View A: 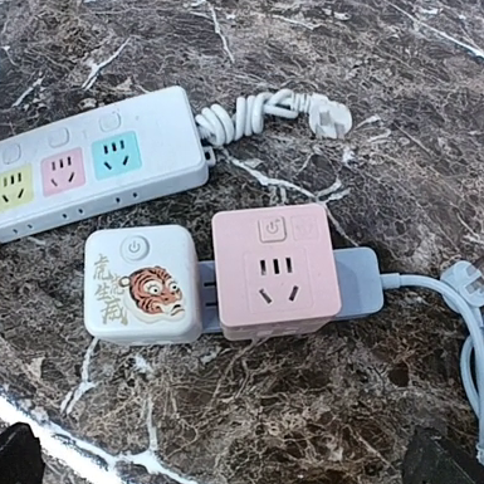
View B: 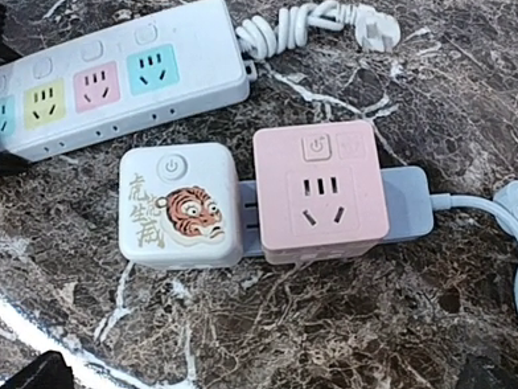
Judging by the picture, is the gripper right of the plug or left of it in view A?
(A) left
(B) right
(A) left
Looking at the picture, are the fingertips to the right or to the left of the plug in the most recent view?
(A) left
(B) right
(A) left
